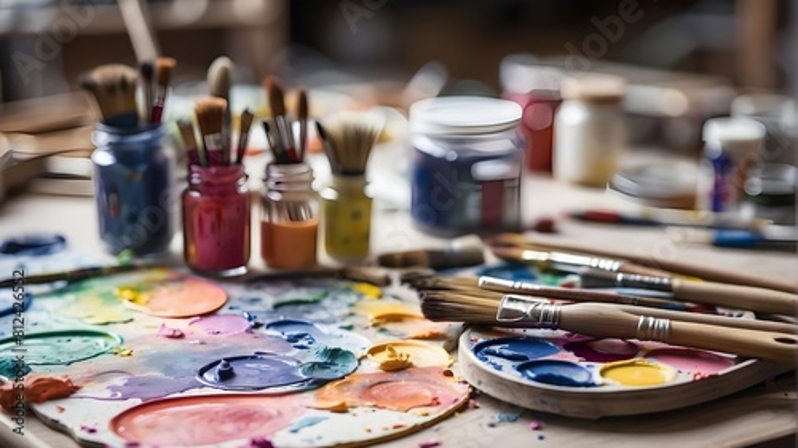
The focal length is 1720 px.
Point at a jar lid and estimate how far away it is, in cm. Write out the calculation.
Position in the image: (463, 115)
Edge pixels: (410, 117), (521, 113)
Apparent span = √((521 − 410)² + (117 − 113)²) = 111 px
True span ≈ 8.1 cm
Distance = focal length × true span ÷ apparent span = 1720 × 8.1 ÷ 111 = 125.5 cm
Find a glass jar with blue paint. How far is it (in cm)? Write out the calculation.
Position in the image: (466, 165)
Edge pixels: (465, 96), (466, 231)
Apparent span = √((466 − 465)² + (231 − 96)²) = 135 px
True span ≈ 9.8 cm
Distance = focal length × true span ÷ apparent span = 1720 × 9.8 ÷ 135 = 124.9 cm
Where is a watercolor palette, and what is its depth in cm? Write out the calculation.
Position in the image: (599, 372)
Edge pixels: (458, 362), (787, 369)
Apparent span = √((787 − 458)² + (369 − 362)²) = 329 px
True span ≈ 18.3 cm
Distance = focal length × true span ÷ apparent span = 1720 × 18.3 ÷ 329 = 95.7 cm
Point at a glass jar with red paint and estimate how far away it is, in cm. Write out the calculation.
Position in the image: (216, 220)
Edge pixels: (216, 166), (217, 276)
Apparent span = √((217 − 216)² + (276 − 166)²) = 110 px
True span ≈ 7.2 cm
Distance = focal length × true span ÷ apparent span = 1720 × 7.2 ÷ 110 = 112.6 cm
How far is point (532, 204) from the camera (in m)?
1.327
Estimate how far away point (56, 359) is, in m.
0.991
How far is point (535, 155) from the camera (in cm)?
142.8
